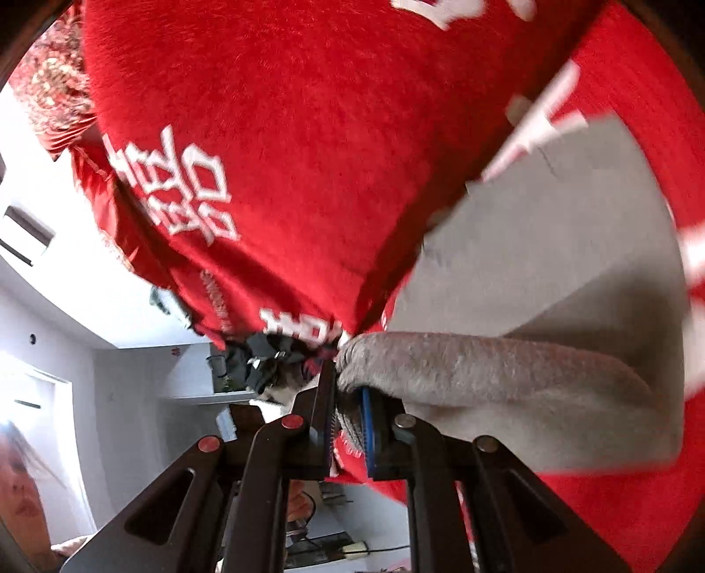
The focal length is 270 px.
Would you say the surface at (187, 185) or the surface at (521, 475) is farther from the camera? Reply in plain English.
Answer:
The surface at (187, 185) is farther.
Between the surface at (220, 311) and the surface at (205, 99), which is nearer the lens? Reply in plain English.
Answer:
Should be the surface at (205, 99).
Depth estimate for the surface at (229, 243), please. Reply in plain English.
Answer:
Estimated at 44.2 cm.
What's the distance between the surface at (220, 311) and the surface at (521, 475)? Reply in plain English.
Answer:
My estimate is 76.2 cm.
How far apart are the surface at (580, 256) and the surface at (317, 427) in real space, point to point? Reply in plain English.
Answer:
approx 23.3 cm
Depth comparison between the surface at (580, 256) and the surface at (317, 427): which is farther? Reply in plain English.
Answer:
The more distant is the surface at (580, 256).
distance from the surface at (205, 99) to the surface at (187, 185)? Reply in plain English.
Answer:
It comes to 14.9 cm.
